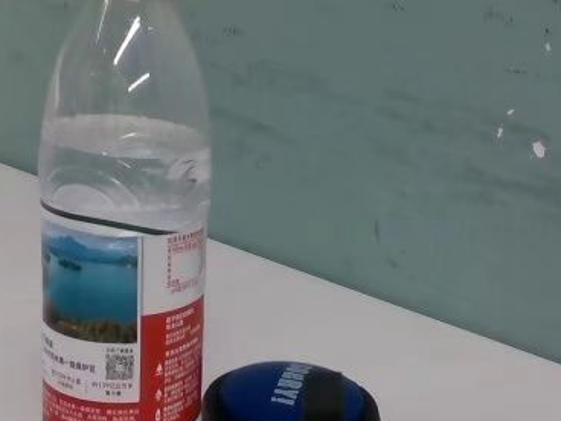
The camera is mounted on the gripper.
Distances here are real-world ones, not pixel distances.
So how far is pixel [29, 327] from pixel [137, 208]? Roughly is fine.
Estimated: 9in.

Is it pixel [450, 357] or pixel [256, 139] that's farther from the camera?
The farther one is pixel [256, 139].

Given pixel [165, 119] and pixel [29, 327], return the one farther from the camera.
Pixel [29, 327] is further away.

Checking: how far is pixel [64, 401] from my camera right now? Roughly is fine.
14in from the camera.

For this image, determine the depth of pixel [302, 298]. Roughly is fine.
About 24in from the camera.

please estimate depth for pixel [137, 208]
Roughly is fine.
It's roughly 13in from the lens.

